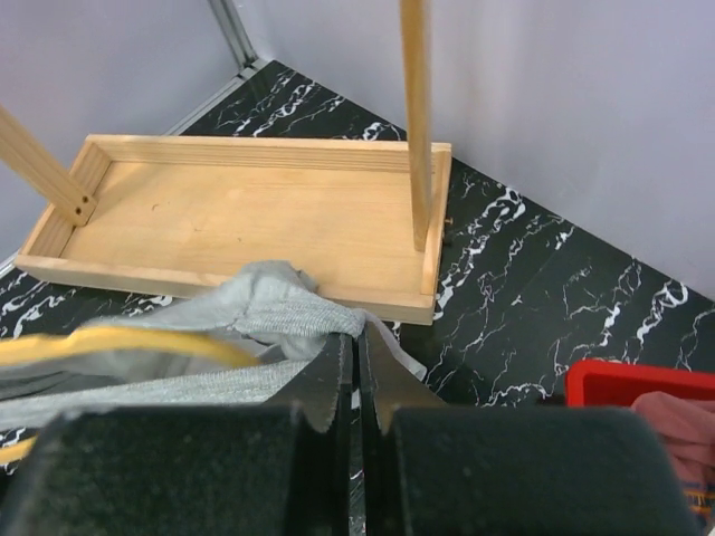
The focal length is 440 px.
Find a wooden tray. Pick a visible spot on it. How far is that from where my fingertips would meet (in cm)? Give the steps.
Where the fingertips would meet: at (356, 329), depth: about 14.9 cm
Wooden tray: at (150, 214), depth: about 65.3 cm
Forward = object depth - fingertip depth = 65.3 - 14.9 = 50.4 cm
Right of the fingertips: about -31.6 cm
Down from the fingertips: about -10.6 cm
Straight-line distance = sqrt(forward^2 + right^2 + down^2) = sqrt(50.4^2 + (-31.6)^2 + (-10.6)^2) = 60.4 cm
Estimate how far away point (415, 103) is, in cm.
36.3
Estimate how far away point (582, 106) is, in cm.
41.8
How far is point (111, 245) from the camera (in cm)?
63.8
